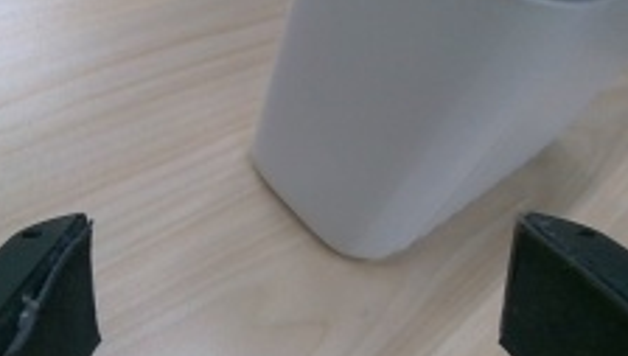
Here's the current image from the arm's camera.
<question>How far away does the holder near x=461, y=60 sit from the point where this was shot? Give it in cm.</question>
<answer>The z-distance from the camera to the holder near x=461, y=60 is 14.4 centimeters.</answer>
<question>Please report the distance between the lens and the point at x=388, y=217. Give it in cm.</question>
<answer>In camera coordinates, the point at x=388, y=217 has a depth of 19.2 centimeters.</answer>
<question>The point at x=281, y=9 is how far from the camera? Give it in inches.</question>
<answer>The camera is separated from the point at x=281, y=9 by 11.7 inches.</answer>
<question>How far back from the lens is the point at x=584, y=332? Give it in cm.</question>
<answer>The point at x=584, y=332 is at a depth of 8.3 centimeters.</answer>
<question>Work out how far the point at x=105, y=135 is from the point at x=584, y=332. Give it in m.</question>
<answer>Between the point at x=105, y=135 and the point at x=584, y=332, the distance is 0.176 meters.</answer>
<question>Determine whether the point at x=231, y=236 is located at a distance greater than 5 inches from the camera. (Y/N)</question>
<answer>Y.</answer>
